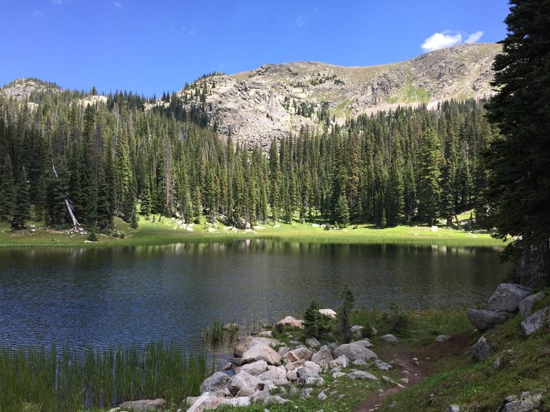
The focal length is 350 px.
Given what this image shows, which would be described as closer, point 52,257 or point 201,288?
point 201,288

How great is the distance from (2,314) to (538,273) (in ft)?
134

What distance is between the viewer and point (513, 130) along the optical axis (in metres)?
19.6

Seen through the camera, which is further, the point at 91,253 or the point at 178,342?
the point at 91,253

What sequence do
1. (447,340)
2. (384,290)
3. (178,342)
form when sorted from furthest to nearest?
(384,290)
(178,342)
(447,340)

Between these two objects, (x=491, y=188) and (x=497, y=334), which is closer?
(x=497, y=334)

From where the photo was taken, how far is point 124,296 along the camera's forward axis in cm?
3888

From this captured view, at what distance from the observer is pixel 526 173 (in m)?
20.4

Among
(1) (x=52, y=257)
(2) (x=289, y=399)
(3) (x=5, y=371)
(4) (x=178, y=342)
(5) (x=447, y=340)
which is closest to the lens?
(2) (x=289, y=399)

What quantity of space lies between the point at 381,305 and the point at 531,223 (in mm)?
18306

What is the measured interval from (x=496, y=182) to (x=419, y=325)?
38.7ft

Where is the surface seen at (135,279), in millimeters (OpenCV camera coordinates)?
(-18950, 10060, 47969)

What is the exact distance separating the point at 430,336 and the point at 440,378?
12043 millimetres

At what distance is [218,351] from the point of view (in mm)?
23562

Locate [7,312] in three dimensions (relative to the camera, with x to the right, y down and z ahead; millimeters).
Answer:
(-23933, 9518, 31578)

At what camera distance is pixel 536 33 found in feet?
68.4

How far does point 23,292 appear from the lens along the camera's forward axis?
38.6 meters

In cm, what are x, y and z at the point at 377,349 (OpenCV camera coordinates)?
(620, 874, 2139)

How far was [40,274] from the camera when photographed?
4888cm

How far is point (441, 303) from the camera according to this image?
35.8m

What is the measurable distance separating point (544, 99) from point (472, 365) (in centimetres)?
1438

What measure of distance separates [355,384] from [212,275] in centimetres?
3856

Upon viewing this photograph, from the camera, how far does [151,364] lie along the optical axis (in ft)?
62.1
